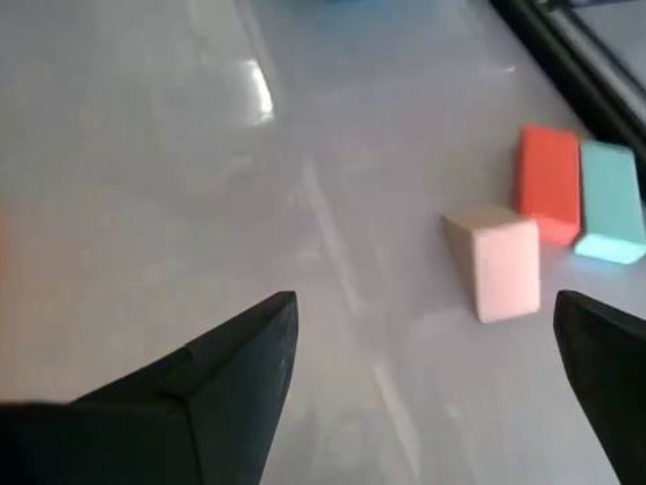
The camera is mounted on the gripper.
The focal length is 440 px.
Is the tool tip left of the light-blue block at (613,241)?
yep
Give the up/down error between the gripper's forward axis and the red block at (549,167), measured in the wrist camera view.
1.4 cm up
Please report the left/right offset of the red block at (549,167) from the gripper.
7.5 cm to the right
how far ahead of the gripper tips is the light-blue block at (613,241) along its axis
around 9.3 cm
